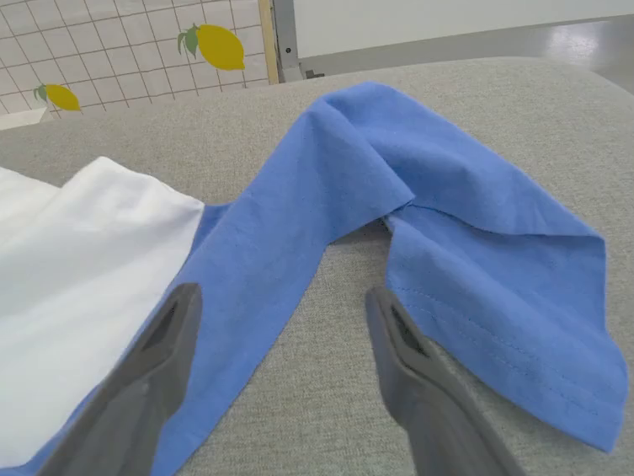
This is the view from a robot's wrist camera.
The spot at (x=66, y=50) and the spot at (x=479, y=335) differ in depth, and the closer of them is the spot at (x=479, y=335).
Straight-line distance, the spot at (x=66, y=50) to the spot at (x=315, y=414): 83.9 cm.
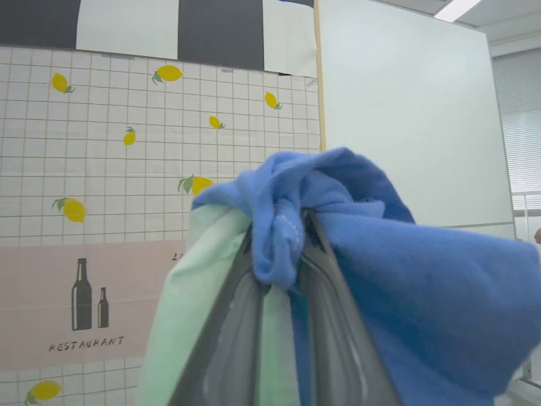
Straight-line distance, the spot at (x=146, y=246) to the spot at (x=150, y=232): 4.1 cm.
